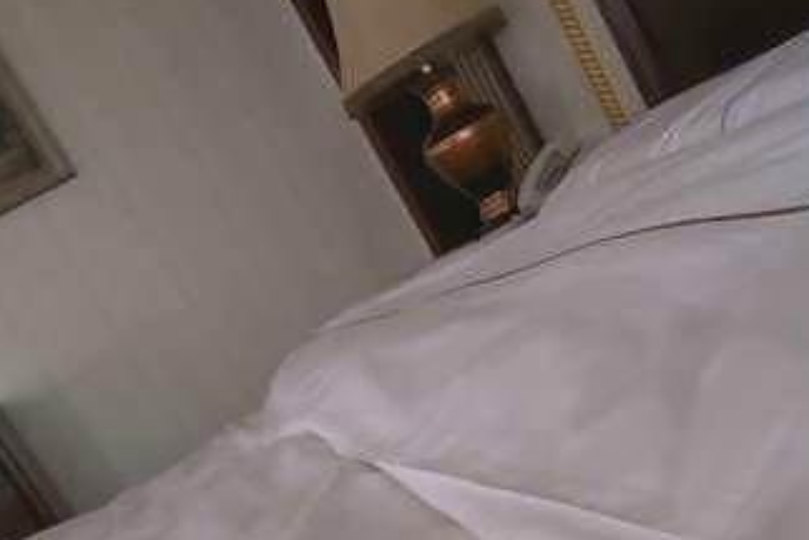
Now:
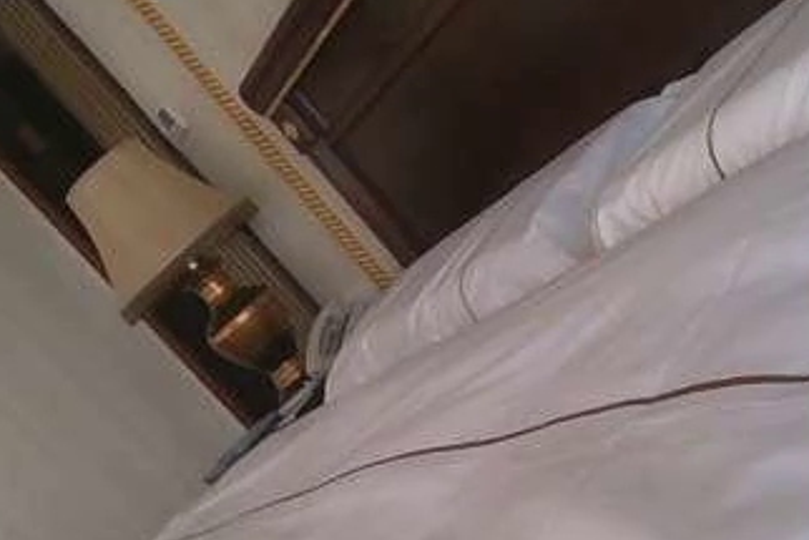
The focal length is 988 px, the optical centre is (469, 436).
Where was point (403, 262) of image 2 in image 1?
[650, 103]
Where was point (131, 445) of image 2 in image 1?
[323, 252]
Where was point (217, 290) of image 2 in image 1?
[445, 99]
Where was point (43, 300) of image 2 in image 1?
[271, 85]
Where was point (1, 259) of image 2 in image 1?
[239, 35]
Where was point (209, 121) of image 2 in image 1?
out of view
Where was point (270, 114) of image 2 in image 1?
out of view
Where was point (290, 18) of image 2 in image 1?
out of view
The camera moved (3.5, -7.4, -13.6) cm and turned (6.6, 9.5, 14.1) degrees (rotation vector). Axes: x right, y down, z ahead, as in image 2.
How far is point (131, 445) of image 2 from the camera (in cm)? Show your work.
Match in image 1: (323, 252)
Lens distortion: small
Without the rotation = (323, 252) rotated by (-6.6, -9.5, -14.1) degrees = (126, 424)
Shift in y = 424 - 445 = -21 px
Pixels from centre = 424 - 436 = -12 px
Depth = (focal length · move down - pixels from centre · move ahead) / shift = (988 · (-7.4) - (-12) · (-13.6)) / (-21) = (-7311.2 - 163.2) / (-21) = -7474.4 / (-21) = 355.9 cm
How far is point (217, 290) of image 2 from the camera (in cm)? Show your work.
Match in image 1: (445, 99)
Lens distortion: small
Without the rotation = (445, 99) rotated by (-6.6, -9.5, -14.1) degrees = (216, 250)
Shift in y = 250 - 290 = -40 px
Pixels from centre = 250 - 436 = -186 px
Depth = (focal length · move down - pixels from centre · move ahead) / shift = (988 · (-7.4) - (-186) · (-13.6)) / (-40) = (-7311.2 - 2529.6) / (-40) = -9840.8 / (-40) = 246.0 cm
